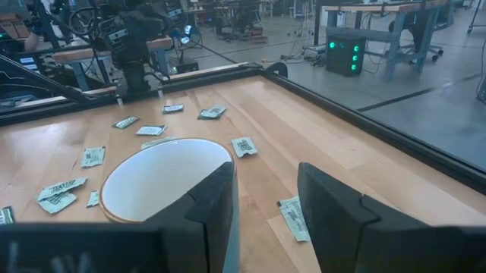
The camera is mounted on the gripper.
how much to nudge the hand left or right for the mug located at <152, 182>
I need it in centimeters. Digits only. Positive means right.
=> -7.4
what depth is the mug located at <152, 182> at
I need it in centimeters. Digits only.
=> 17.5
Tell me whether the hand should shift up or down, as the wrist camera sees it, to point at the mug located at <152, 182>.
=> down
